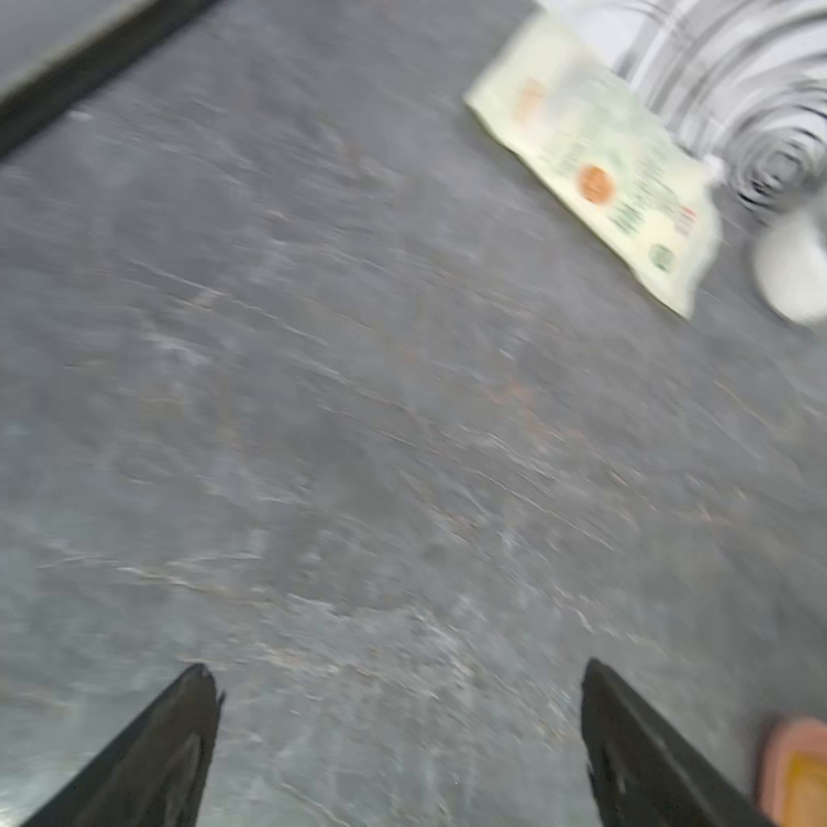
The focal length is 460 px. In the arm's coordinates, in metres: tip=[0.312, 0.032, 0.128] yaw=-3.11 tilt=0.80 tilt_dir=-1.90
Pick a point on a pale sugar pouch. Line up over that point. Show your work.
Pale sugar pouch: at (553, 105)
Going straight down, the gripper lands at: (299, 619)
Offset right in the picture ≈ 0.158 m
Offset up in the picture ≈ 0.311 m
Picture right, in the arm's axes = (cos(yaw), sin(yaw)) = (cos(-3.11), sin(-3.11)) = (-1.000, -0.032)
Picture up, in the arm's axes = (-sin(yaw), cos(yaw)) = (0.032, -1.000)
Move = offset right * picture right + offset up * picture up = 0.158 * (-1.000, -0.032) + 0.311 * (0.032, -1.000) = (-0.148, -0.316) m
Goal = tip + move = (0.312, 0.032) + (-0.148, -0.316) = (0.164, -0.284) m
Length of the move = sqrt((-0.148)^2 + (-0.316)^2) = 0.349 m
Lined up before moving (within 0.02 m)? 0.349 >= 0.02, so no
